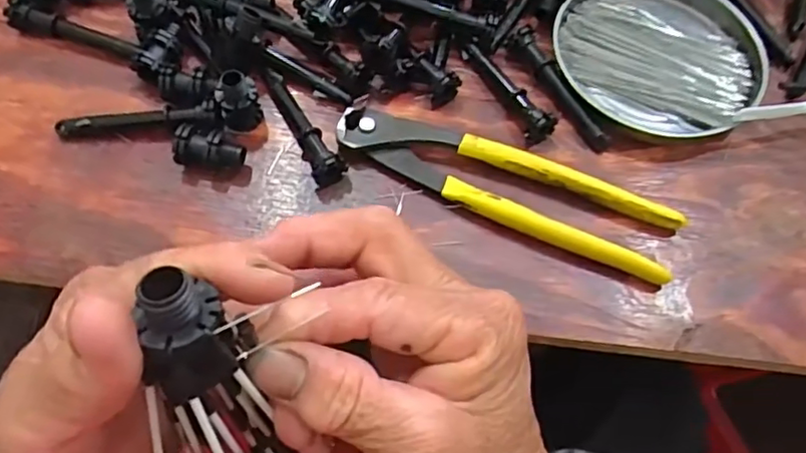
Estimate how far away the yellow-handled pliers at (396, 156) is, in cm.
35.7
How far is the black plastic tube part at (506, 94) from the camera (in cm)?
38.5
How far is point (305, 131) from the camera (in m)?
0.356
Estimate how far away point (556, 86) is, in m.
0.381
